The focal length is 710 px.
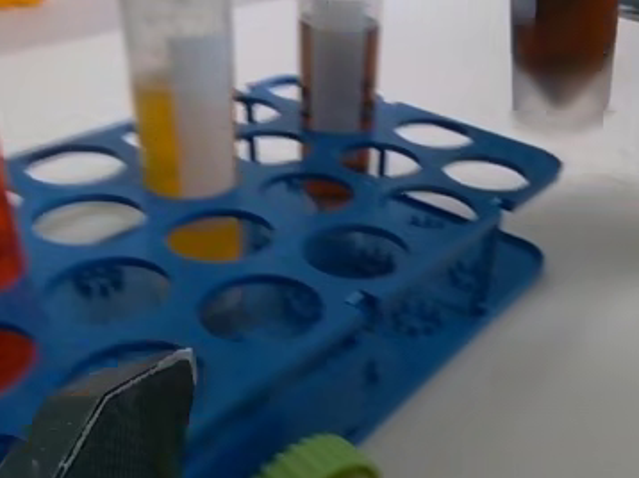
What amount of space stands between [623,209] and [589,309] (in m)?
0.084

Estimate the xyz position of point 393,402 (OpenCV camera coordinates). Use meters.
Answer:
(0.021, 0.046, 0.195)

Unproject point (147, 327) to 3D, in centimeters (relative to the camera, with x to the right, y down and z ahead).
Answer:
(-3.8, 2.0, 16.0)

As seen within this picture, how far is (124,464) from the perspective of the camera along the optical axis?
0.246 feet

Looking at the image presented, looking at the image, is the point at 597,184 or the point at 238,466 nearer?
the point at 238,466

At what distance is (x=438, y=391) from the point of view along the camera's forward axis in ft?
0.660

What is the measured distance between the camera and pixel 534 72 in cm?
19.6

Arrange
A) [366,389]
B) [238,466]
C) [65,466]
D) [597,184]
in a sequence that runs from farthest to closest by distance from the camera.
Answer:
[597,184] → [366,389] → [238,466] → [65,466]

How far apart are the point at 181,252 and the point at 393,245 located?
0.059m

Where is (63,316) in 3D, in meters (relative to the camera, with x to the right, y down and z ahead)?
(-0.059, 0.018, 0.166)

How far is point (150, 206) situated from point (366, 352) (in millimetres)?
78

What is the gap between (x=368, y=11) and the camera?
0.807ft

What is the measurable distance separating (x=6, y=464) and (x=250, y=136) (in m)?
0.208

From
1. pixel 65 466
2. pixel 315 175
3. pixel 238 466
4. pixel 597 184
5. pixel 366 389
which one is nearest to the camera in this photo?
pixel 65 466

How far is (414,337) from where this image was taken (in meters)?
0.209

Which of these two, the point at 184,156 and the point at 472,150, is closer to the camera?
the point at 184,156

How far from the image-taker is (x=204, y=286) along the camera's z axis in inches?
6.89

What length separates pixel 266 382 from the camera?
0.484ft

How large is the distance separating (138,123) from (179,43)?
2.9cm

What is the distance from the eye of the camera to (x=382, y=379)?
19.5 centimetres

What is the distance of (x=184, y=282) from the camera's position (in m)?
0.176

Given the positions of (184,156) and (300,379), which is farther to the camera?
(184,156)
